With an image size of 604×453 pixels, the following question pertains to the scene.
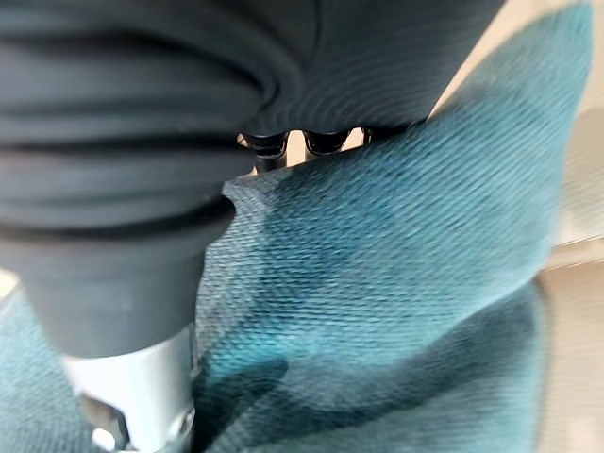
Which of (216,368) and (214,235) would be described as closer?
(214,235)

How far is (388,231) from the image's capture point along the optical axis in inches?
3.61

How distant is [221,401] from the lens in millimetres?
91

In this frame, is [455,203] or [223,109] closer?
[223,109]

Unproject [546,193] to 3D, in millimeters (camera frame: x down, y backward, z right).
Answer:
(-15, -97, 86)

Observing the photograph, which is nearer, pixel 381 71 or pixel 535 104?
pixel 381 71

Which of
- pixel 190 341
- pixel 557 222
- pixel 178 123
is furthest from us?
pixel 557 222

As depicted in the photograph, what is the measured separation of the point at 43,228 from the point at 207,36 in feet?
0.137

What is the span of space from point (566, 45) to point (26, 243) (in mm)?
154

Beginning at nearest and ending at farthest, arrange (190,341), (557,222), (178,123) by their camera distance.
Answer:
1. (178,123)
2. (190,341)
3. (557,222)

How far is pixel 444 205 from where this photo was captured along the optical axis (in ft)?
0.303

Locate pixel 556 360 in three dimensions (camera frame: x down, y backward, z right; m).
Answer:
(0.040, -0.094, 0.088)

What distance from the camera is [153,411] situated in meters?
0.074

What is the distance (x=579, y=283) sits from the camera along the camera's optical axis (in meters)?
0.117

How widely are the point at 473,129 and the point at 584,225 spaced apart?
7.0 centimetres

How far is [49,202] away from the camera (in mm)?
46

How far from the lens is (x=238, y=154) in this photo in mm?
60

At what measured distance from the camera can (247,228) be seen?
9.0 cm

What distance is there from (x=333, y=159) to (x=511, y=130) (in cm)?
5.7

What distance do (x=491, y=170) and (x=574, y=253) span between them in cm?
6.5

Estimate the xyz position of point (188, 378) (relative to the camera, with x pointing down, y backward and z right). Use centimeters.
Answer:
(3.9, -8.0, -2.9)

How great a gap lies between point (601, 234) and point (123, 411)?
7.06 inches

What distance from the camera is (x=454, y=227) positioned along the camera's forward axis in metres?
0.092
